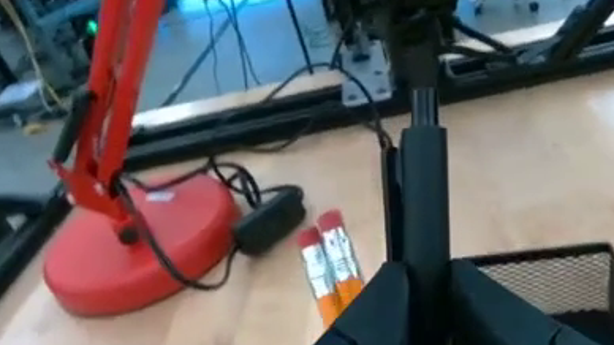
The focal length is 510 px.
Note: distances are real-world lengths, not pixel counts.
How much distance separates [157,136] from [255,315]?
330 millimetres

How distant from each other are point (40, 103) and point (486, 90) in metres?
3.83

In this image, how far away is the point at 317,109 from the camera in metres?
0.53

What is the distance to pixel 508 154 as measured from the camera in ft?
1.28

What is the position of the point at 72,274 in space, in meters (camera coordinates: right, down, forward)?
(-0.160, 0.071, 0.375)

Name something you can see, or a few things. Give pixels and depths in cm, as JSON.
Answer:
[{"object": "pencils", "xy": [322, 268], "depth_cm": 14.0}]

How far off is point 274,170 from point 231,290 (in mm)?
154

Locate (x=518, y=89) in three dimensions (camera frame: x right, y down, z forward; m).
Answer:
(0.207, -0.082, 0.481)

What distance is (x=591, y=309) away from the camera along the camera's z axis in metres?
0.23

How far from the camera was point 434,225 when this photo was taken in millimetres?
99

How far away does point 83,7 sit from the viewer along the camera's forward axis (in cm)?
430.1

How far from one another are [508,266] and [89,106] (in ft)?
0.84

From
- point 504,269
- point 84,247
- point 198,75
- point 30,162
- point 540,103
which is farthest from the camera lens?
point 198,75

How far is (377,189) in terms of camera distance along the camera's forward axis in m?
0.40

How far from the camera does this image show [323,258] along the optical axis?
14.1 cm

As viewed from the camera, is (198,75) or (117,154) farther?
(198,75)

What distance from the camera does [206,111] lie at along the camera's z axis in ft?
2.10

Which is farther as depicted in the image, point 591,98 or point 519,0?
point 519,0
